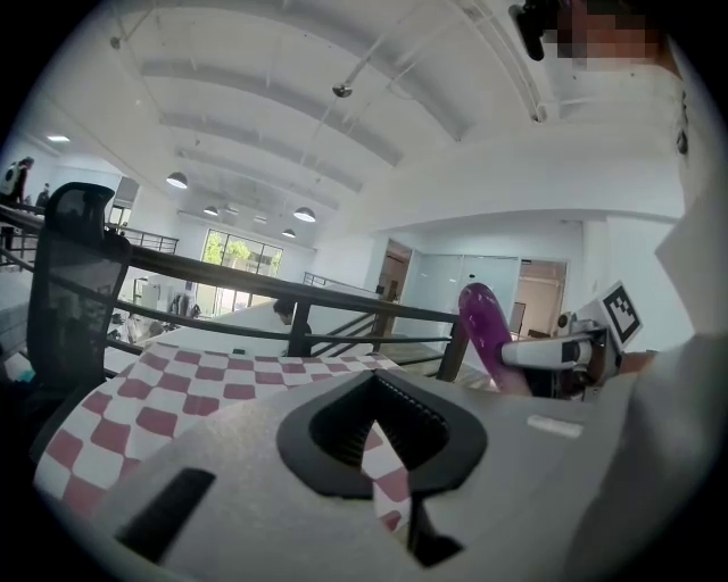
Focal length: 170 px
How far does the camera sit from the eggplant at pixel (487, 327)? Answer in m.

0.150 m

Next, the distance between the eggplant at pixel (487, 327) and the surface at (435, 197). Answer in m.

2.777 m

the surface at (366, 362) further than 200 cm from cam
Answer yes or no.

no

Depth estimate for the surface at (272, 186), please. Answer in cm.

424.5 cm

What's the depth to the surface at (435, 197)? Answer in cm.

234.8 cm

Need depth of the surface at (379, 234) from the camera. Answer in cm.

381.7 cm

